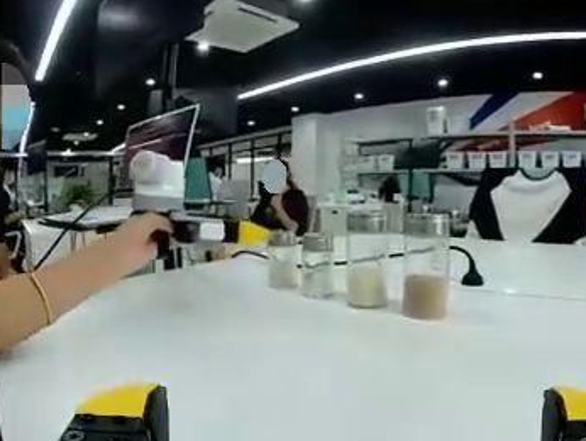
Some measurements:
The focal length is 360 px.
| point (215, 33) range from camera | 320 centimeters |
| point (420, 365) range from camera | 28 centimeters |
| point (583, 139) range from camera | 355 centimeters |
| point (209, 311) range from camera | 46 centimeters |
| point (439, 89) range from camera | 503 centimeters |
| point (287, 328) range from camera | 39 centimeters |
